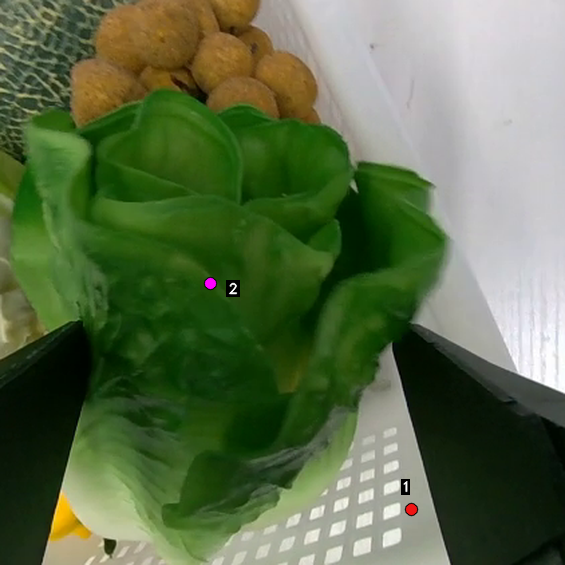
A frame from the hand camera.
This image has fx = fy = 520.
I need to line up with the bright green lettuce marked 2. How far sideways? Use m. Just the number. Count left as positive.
+0.007

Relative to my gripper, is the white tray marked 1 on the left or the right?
right

